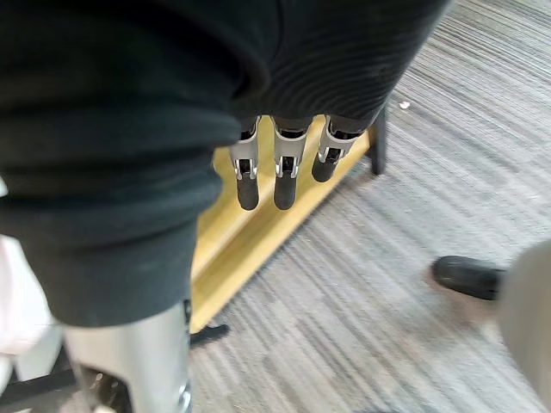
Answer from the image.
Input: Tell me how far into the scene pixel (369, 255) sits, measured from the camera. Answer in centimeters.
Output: around 54.0 centimeters
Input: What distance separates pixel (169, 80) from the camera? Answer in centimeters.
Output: around 4.6 centimeters
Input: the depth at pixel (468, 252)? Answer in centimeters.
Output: around 47.3 centimeters
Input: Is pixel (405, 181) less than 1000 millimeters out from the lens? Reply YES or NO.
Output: YES
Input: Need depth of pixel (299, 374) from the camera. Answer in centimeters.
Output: around 55.3 centimeters
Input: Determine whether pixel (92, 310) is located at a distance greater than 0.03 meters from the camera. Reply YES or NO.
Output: YES
